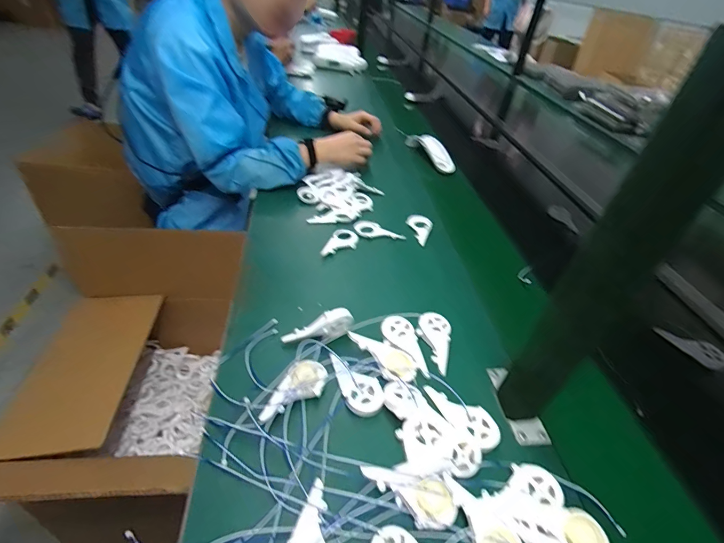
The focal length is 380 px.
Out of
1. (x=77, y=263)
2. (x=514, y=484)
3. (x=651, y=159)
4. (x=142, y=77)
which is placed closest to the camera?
(x=651, y=159)

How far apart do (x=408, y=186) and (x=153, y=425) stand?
32.82 inches

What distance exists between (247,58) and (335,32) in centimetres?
134.7

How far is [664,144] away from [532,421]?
0.328 metres

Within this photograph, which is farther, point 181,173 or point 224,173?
point 181,173

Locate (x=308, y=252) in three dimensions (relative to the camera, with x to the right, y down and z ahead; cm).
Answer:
(-9.5, -3.4, 68.2)

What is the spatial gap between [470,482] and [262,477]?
20.7 centimetres

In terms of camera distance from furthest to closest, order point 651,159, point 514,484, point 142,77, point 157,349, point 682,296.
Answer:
point 157,349, point 142,77, point 682,296, point 514,484, point 651,159

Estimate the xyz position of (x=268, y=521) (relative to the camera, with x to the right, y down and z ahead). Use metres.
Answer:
(-0.085, 0.227, 0.346)

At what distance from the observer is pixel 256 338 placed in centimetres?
50.6

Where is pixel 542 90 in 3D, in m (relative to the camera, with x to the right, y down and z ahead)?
(1.036, -1.041, 2.189)

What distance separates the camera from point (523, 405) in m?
0.451

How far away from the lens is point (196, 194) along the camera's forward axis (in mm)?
957

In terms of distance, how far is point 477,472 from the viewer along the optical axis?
39.5 cm

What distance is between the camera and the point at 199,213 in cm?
97.3

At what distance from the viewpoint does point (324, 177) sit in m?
0.878

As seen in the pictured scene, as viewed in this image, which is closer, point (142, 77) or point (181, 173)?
point (142, 77)

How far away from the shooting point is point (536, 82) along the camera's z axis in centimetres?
219.6

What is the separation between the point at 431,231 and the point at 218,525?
59.0cm

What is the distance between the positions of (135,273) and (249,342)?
57.1 centimetres

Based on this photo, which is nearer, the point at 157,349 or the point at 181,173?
the point at 181,173

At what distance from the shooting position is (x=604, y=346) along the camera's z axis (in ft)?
2.603

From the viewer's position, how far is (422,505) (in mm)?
368
